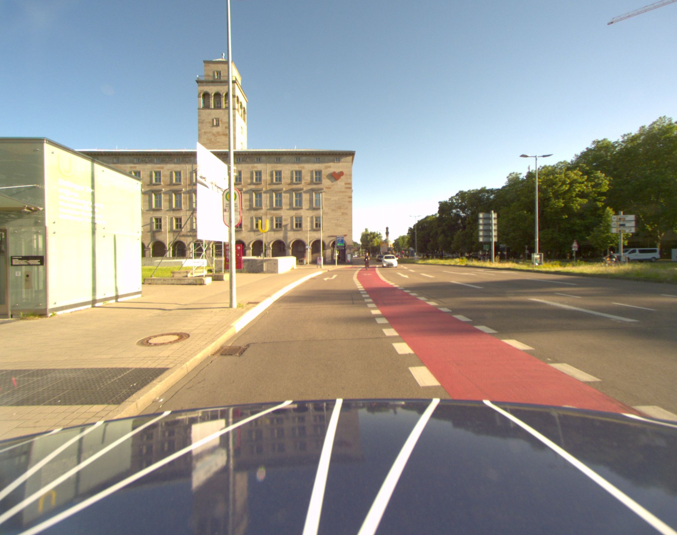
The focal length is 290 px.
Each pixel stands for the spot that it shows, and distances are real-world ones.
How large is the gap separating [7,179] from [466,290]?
1396 centimetres

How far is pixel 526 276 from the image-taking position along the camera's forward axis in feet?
52.3

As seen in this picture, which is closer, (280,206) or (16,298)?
(16,298)

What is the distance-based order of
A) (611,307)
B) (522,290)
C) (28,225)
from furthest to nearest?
1. (522,290)
2. (611,307)
3. (28,225)

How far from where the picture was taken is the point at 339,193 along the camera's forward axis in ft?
166

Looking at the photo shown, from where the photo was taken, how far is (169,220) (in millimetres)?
50734

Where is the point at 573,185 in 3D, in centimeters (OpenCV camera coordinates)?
(4295, -1502, 5144)

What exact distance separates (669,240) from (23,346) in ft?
308

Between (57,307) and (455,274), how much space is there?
18547 millimetres

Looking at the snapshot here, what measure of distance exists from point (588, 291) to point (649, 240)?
82.0 m

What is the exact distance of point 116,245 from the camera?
9.05 m

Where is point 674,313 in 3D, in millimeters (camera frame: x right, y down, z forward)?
(7885, 1062, 6711)

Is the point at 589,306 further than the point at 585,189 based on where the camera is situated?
No

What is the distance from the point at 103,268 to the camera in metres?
8.53

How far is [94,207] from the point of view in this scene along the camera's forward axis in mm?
8156

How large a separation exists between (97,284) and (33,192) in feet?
9.18

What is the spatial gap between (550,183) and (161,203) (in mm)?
69506

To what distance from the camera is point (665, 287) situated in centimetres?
1041

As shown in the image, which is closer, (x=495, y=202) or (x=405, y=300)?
(x=405, y=300)

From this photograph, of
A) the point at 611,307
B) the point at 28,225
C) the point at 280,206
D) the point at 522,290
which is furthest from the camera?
the point at 280,206

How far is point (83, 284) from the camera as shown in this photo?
25.7 ft

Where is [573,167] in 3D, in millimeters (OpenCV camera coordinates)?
(42558, -18198, 50884)

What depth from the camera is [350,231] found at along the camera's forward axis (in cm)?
5136
